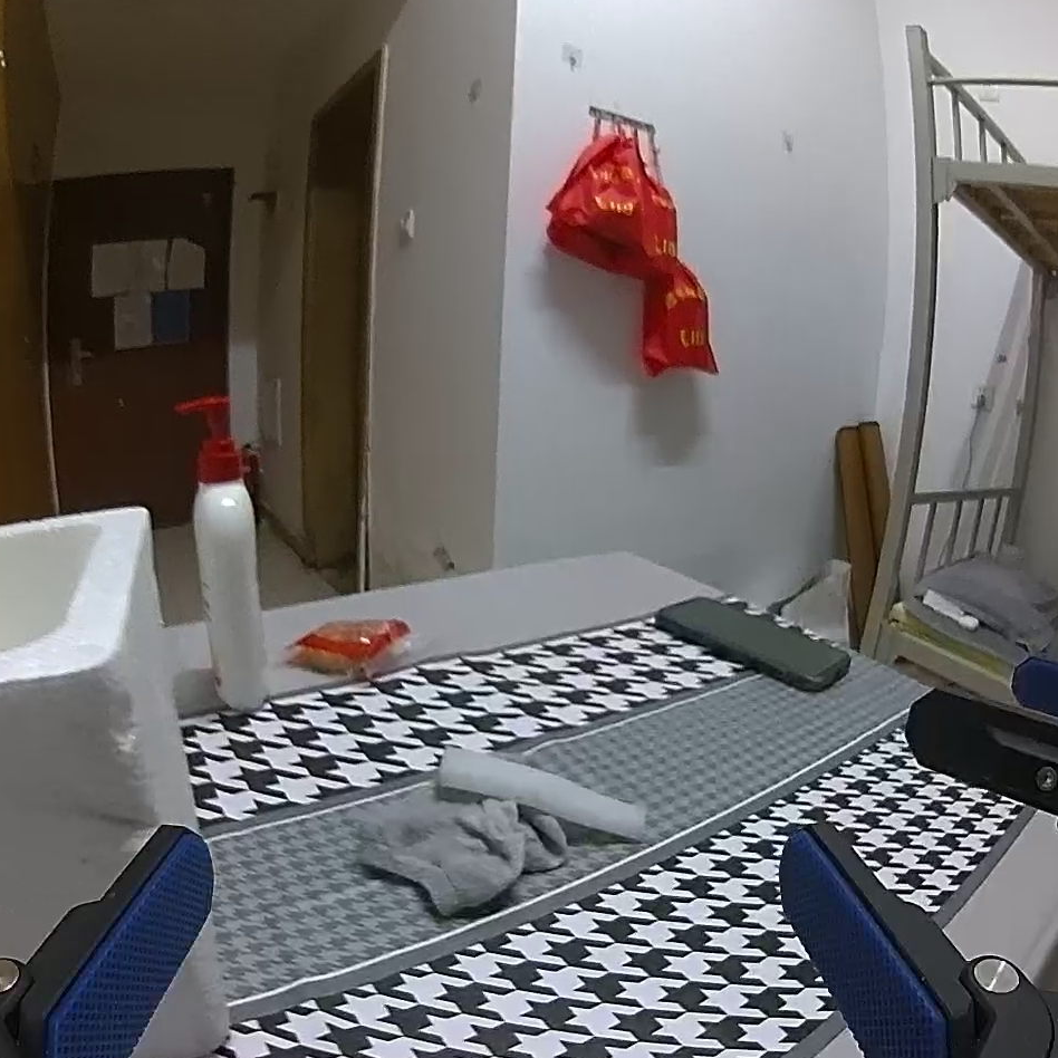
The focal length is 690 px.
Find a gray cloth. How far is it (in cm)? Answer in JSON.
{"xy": [467, 856], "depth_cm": 29.8}
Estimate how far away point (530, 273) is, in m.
1.367
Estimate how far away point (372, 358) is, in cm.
204.9
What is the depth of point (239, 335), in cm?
340.4
